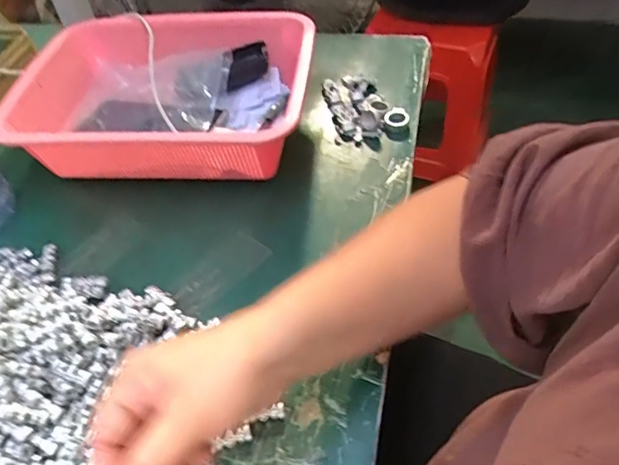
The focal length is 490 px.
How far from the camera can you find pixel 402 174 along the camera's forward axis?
0.490 m

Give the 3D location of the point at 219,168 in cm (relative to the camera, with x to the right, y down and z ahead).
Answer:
(-8.7, -6.1, 47.4)

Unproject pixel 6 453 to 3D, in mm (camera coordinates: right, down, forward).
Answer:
(-198, 144, 311)

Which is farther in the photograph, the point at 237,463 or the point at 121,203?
the point at 121,203

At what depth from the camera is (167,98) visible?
0.561 metres

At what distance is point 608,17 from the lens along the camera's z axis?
6.764ft

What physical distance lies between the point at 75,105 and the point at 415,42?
416 millimetres

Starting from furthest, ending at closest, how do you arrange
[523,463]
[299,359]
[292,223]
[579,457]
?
[292,223]
[299,359]
[523,463]
[579,457]

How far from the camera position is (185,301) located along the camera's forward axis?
416 mm

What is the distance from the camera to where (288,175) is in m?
0.507

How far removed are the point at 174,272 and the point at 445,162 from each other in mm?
1032

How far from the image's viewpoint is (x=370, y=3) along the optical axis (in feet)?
2.417

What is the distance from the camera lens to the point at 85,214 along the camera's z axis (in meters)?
0.481

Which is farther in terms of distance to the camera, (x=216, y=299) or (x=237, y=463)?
(x=216, y=299)

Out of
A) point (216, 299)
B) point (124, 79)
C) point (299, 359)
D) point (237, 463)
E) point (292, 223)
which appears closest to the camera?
point (299, 359)

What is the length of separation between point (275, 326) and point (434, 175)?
1171 millimetres

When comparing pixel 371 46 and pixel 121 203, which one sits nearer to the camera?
pixel 121 203

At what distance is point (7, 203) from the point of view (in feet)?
1.644

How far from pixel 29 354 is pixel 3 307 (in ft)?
0.194

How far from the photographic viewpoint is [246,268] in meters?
0.427

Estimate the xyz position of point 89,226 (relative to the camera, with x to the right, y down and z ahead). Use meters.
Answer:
(-0.213, -0.006, 0.469)

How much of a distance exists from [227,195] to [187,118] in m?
0.088

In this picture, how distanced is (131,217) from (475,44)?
37.05 inches
